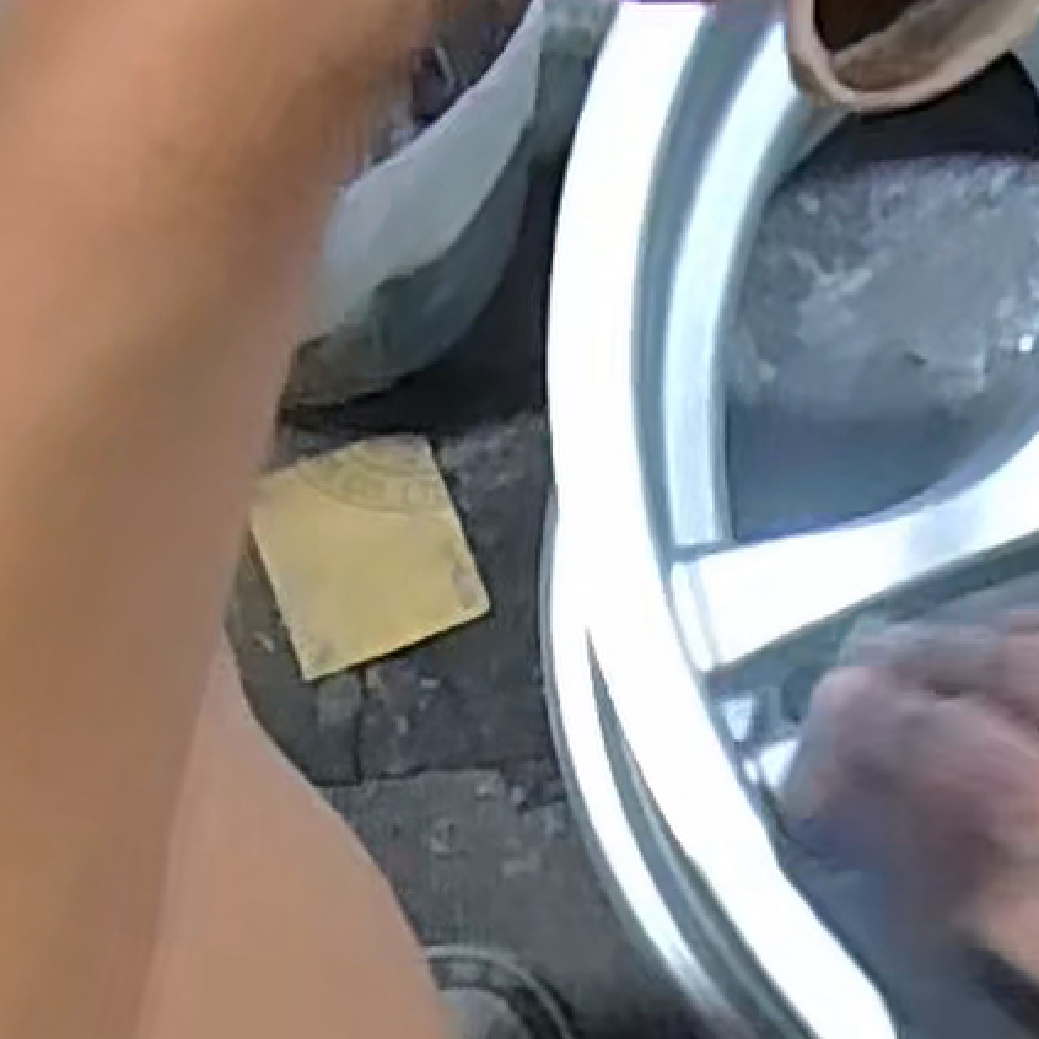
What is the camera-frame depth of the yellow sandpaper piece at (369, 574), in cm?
67.3
